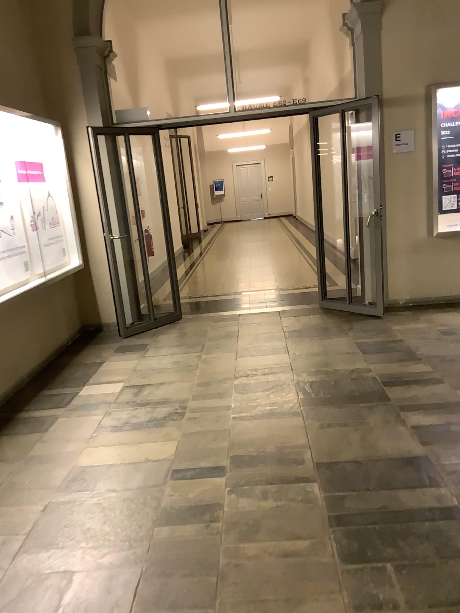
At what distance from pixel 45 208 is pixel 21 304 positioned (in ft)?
3.43

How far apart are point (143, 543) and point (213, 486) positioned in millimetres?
479

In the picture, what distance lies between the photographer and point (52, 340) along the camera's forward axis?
4.81 m

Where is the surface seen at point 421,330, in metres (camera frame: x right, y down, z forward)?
(1.73, 0.28, 4.58)

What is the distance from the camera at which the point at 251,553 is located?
2047mm

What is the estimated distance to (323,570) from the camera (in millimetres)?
1929

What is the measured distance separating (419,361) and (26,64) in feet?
14.4

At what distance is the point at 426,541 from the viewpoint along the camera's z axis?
2020mm

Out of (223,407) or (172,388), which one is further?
(172,388)

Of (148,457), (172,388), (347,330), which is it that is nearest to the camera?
(148,457)

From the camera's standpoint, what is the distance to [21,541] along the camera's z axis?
227 centimetres

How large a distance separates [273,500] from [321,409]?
3.23ft

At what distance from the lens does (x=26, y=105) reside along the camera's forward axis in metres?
4.66

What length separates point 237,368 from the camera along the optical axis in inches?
162

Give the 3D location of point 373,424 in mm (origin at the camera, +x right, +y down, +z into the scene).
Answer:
(853, 731, 3002)

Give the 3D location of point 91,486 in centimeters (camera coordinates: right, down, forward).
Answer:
(-72, 97, 265)

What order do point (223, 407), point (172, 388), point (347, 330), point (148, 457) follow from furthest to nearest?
point (347, 330)
point (172, 388)
point (223, 407)
point (148, 457)

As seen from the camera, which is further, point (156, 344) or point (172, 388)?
point (156, 344)

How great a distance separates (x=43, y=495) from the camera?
8.54 ft

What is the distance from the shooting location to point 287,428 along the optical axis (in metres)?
3.05

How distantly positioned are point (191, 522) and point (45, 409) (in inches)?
71.3

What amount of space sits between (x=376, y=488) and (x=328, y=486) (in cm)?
22
